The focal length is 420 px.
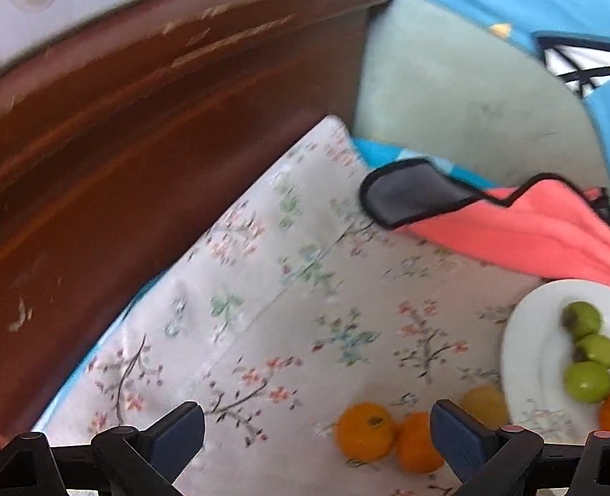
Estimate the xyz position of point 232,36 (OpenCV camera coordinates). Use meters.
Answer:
(-0.037, -0.110, 0.199)

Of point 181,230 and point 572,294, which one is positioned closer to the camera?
point 181,230

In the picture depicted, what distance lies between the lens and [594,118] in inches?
12.18

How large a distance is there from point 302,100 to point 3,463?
0.316 metres

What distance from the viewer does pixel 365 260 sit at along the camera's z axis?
31.1cm

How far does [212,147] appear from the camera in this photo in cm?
25.3

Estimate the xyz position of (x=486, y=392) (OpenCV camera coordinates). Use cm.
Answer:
(10.2, 7.9, 21.2)

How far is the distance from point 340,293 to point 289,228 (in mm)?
57

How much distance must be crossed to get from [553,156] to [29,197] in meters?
0.419

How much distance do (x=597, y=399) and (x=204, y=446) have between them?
0.243 metres

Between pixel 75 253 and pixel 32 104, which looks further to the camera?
pixel 75 253

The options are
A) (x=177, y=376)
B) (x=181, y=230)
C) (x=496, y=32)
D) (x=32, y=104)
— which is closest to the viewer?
(x=32, y=104)

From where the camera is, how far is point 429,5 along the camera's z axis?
345mm

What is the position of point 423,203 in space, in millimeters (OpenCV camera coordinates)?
(92, -36, 323)

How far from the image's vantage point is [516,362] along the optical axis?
23.6 cm

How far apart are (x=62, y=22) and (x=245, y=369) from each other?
212mm

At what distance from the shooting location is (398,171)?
345 mm

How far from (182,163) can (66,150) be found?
84 mm

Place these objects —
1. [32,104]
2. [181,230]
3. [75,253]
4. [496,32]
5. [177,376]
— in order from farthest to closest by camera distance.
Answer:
[496,32] > [181,230] > [177,376] > [75,253] > [32,104]

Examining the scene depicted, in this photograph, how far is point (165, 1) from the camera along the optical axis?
0.625ft

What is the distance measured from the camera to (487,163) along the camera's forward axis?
16.01 inches

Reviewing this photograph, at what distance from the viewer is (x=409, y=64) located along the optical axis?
395 mm

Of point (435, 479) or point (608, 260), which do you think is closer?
point (435, 479)
